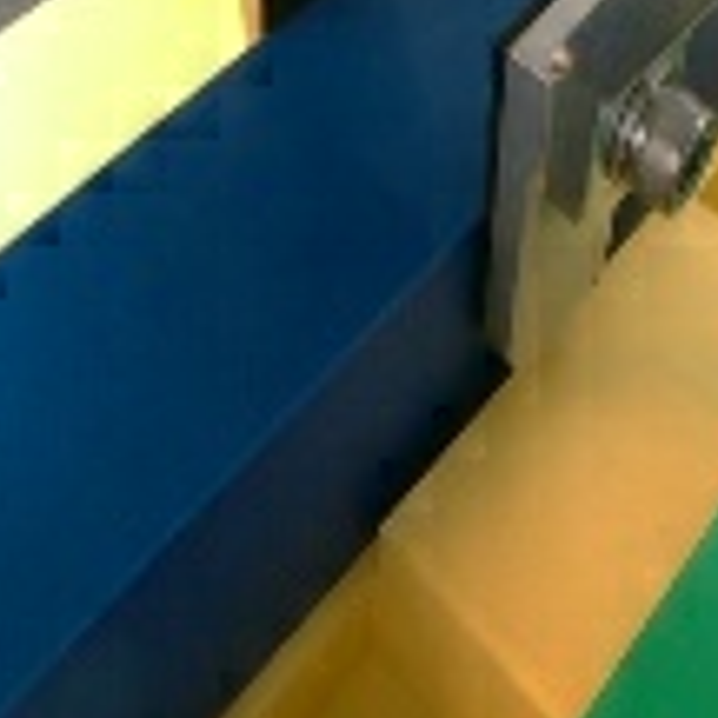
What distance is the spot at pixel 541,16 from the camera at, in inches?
4 in.
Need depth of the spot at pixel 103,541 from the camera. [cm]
10 cm.
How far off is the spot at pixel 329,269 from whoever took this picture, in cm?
12 cm.
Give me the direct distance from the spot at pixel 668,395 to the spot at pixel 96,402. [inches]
3 in.
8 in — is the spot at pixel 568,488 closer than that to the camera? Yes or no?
Yes.
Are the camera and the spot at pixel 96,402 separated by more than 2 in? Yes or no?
Yes.
